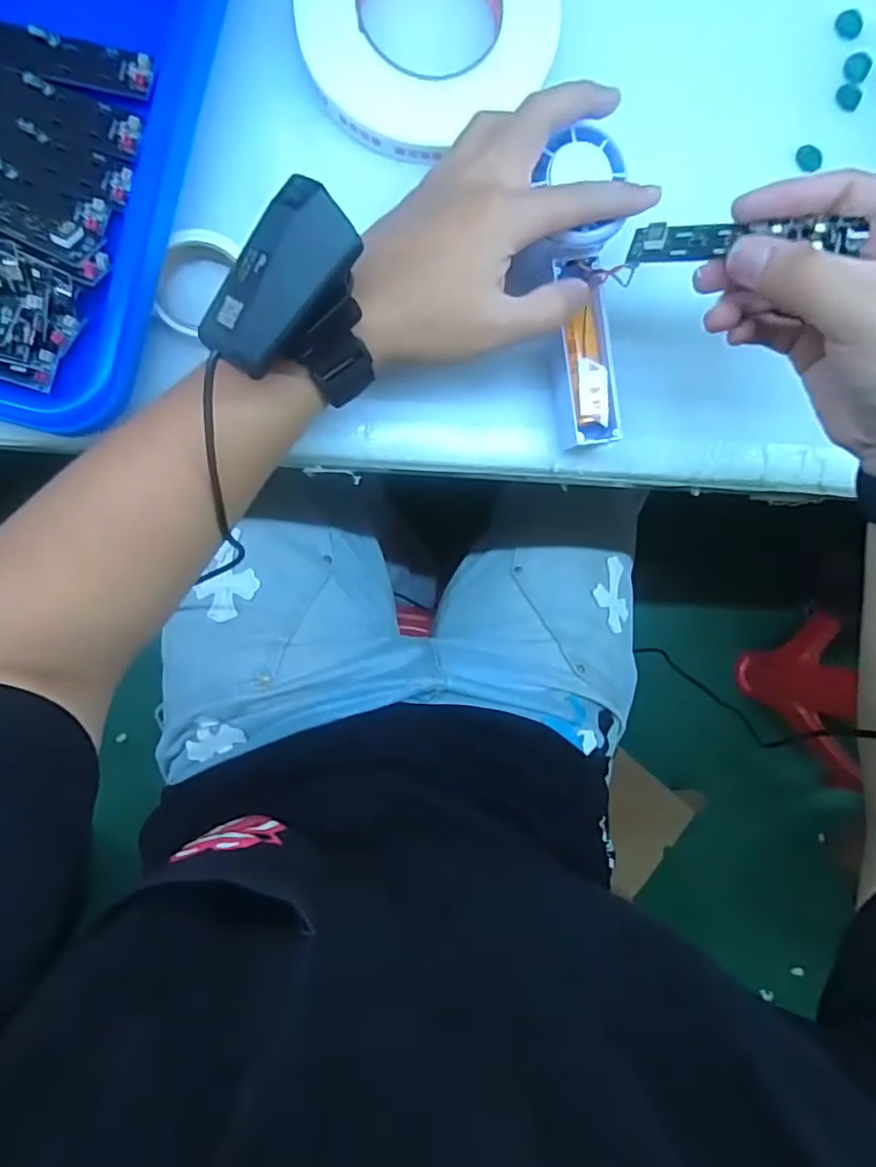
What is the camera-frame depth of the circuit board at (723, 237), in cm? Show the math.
Edges: (629, 244), (869, 235)
Actual size across the line of sight ~ 10.4 cm
Size in the image = sqrt((869 - 629)**2 + (244 - 235)**2) = 240 px
Focal length ~ 590 px
Depth = focal length * actual size / size in the image = 590 * 10.4 / 240 = 25.6 cm
